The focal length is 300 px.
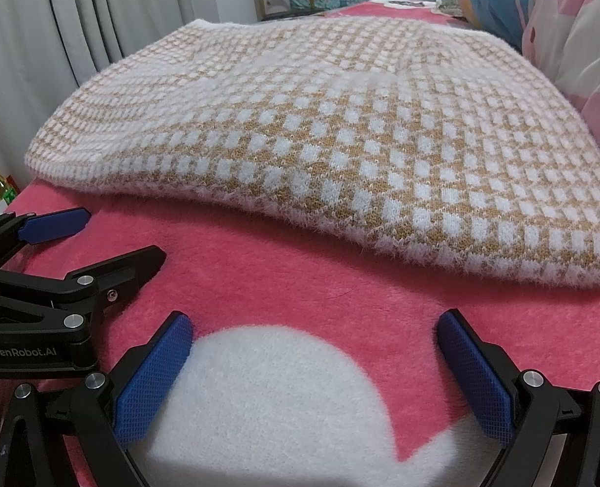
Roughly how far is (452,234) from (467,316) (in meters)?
0.033

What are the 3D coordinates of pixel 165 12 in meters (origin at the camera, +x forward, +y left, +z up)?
(1.692, 1.127, 1.869)

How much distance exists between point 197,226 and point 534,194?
16.1 cm

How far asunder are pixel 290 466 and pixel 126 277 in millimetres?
98

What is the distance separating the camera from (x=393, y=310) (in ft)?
0.346

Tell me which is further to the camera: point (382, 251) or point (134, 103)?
point (134, 103)

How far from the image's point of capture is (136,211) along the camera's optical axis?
0.521ft

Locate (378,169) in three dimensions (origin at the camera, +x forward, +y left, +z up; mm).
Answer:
(111, -30, 29)

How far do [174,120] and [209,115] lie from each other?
0.081ft

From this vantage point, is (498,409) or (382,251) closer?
(498,409)

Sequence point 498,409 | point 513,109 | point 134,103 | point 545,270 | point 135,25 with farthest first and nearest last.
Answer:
point 135,25
point 134,103
point 513,109
point 545,270
point 498,409

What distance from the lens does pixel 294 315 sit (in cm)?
10.8

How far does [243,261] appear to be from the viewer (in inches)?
4.87

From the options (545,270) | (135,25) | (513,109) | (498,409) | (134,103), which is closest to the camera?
(498,409)

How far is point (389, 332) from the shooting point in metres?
0.101

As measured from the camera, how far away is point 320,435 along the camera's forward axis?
0.080 m

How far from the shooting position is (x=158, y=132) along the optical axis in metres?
0.142

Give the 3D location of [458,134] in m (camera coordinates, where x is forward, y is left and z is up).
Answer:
(0.122, -0.076, 0.053)

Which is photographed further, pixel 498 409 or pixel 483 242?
pixel 483 242

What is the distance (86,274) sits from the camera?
10.1cm

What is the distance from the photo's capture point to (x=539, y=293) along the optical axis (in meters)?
0.095

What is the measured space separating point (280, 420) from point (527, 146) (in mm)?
171

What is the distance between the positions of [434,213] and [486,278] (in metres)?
0.037
